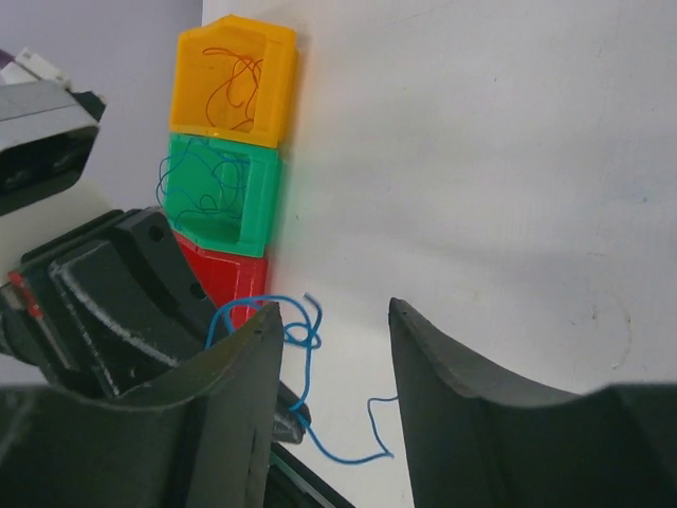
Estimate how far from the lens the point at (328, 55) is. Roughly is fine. I'd say 417 mm.
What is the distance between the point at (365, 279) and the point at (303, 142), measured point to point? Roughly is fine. 175 mm or so.
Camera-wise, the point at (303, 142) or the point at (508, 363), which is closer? That's the point at (508, 363).
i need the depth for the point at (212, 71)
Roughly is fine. Around 535 mm.
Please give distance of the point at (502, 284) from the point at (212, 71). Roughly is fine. About 459 mm, straight-line.
